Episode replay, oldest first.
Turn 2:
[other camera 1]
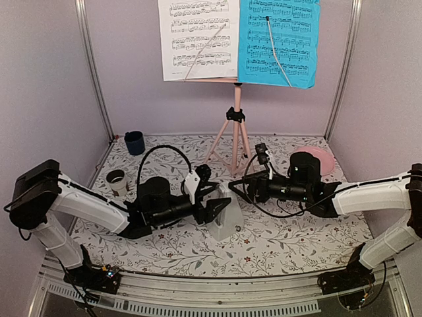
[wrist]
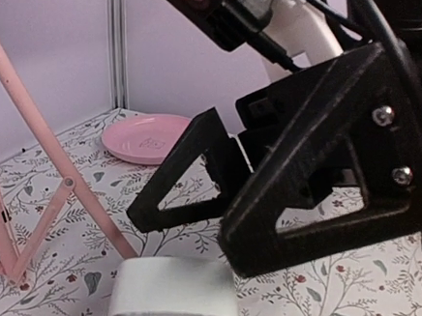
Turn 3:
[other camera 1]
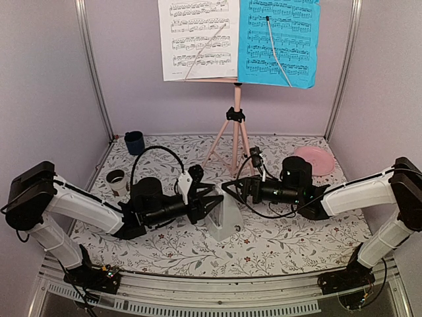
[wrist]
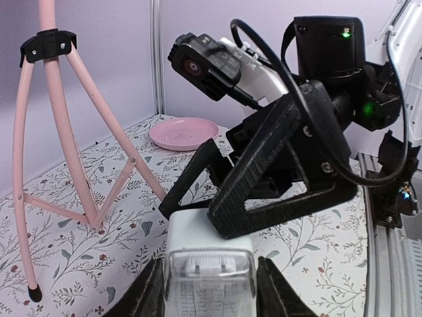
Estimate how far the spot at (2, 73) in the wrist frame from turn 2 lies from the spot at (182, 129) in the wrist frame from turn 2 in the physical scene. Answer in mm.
Best guess: 485 mm.
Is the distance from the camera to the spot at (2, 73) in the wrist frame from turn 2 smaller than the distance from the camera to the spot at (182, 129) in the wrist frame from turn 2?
yes
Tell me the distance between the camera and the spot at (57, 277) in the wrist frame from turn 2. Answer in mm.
It's roughly 322 mm from the lens.
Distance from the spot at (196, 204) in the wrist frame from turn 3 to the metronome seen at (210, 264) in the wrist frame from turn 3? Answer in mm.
About 104 mm.
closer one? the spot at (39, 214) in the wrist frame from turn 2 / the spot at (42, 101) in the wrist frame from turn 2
Closer: the spot at (39, 214) in the wrist frame from turn 2
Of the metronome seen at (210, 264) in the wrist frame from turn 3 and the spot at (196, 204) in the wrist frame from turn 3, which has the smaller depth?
That would be the metronome seen at (210, 264) in the wrist frame from turn 3.
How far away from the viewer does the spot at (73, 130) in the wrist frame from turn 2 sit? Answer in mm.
I'd say 678 mm.
